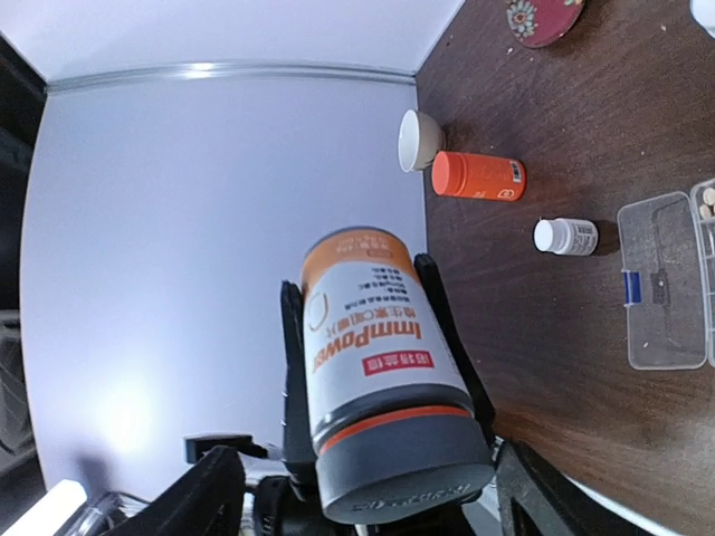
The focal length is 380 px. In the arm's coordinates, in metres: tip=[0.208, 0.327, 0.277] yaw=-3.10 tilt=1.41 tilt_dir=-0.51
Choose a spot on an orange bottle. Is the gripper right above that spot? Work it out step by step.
Orange bottle: pixel (460, 173)
Spot straight below the gripper: (369, 467)
Error right in the picture ≈ -0.268 m, after correcting for the viewing angle (in raw pixels, the point is right of the landing spot)
Error up in the picture ≈ 0.196 m
Picture right, in the arm's axes = (cos(yaw), sin(yaw)) = (cos(-3.10), sin(-3.10)) = (-0.999, -0.042)
Picture up, in the arm's axes = (-sin(yaw), cos(yaw)) = (0.042, -0.999)
Move = error right · picture right + error up · picture up = -0.268 · (-0.999, -0.042) + 0.196 · (0.042, -0.999) = (0.276, -0.185) m
New position = tip + move = (0.208, 0.327) + (0.276, -0.185) = (0.484, 0.142) m
Distance to move = √(0.276² + (-0.185)²) = 0.332 m
Lined up (within 0.02 m)? 0.332 ≥ 0.02, so no
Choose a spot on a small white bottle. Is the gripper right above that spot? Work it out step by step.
Small white bottle: pixel (562, 237)
Spot straight below the gripper: (369, 467)
Error right in the picture ≈ -0.167 m, after correcting for the viewing angle (in raw pixels, the point is right of the landing spot)
Error up in the picture ≈ 0.104 m
Picture right, in the arm's axes = (cos(yaw), sin(yaw)) = (cos(-3.10), sin(-3.10)) = (-0.999, -0.042)
Picture up, in the arm's axes = (-sin(yaw), cos(yaw)) = (0.042, -0.999)
Move = error right · picture right + error up · picture up = -0.167 · (-0.999, -0.042) + 0.104 · (0.042, -0.999) = (0.171, -0.097) m
New position = tip + move = (0.208, 0.327) + (0.171, -0.097) = (0.379, 0.230) m
Distance to move = √(0.171² + (-0.097)²) = 0.197 m
Lined up (within 0.02 m)? 0.197 ≥ 0.02, so no
